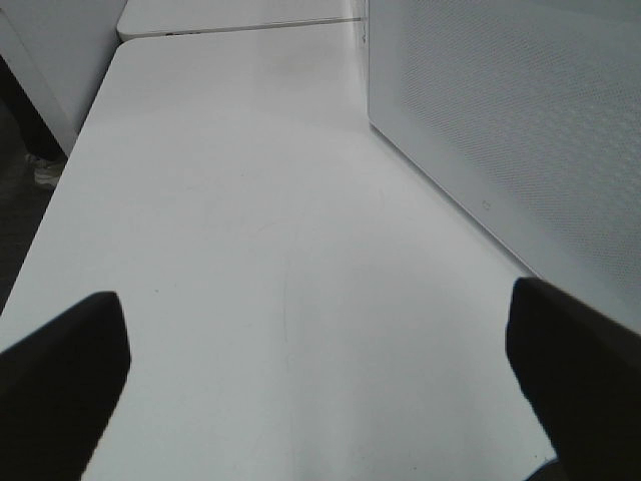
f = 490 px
Prompt: Depth-wise, how much farther is the spot at pixel (503, 123) than the spot at pixel (572, 347)? Report lengths in centimetres.
Response: 26.1 cm.

Prompt: what is distance of the spot at pixel (278, 42) to the camera
Report lengths in centimetres.
Response: 67.8 cm.

Prompt: Measured from the camera, is the spot at pixel (193, 243) farther than the spot at pixel (357, 76)? Reply YES or NO.
Response: NO.

Prompt: If you measured from the camera, how much farther would the spot at pixel (226, 86) be than the spot at pixel (225, 437)? Report lengths in centimetres.
Response: 27.0 cm.

Prompt: Q: distance between the spot at pixel (278, 42) and the spot at pixel (193, 243)? Report lengths in centimetres.
Response: 34.4 cm.

Prompt: I want to know how far the spot at pixel (503, 123) is from the spot at pixel (572, 347). Report lengths in centimetres.
Response: 29.0 cm.

